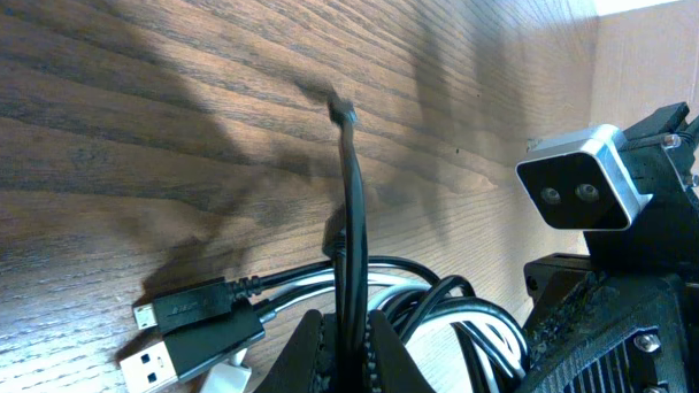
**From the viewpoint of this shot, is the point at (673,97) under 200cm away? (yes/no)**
Yes

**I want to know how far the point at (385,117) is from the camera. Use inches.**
Approx. 8.1in

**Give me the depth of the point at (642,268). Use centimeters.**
Approx. 16.3cm

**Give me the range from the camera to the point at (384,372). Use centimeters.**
Approx. 6.4cm

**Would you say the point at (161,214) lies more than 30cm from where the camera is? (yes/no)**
No

